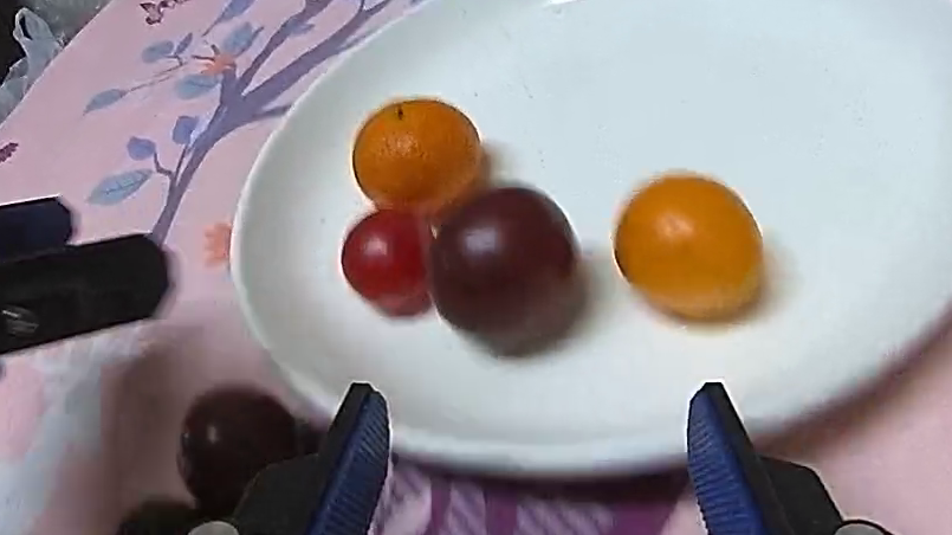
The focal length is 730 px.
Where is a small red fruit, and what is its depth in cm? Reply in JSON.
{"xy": [386, 258], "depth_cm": 20.7}
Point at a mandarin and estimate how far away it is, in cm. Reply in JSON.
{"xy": [415, 154], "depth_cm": 23.2}
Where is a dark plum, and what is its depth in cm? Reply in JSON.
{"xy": [504, 270], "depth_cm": 17.9}
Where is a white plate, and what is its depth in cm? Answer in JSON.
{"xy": [833, 75], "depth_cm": 24.0}
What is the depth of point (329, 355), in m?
0.198
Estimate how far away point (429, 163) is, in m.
0.233
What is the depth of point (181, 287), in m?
0.271
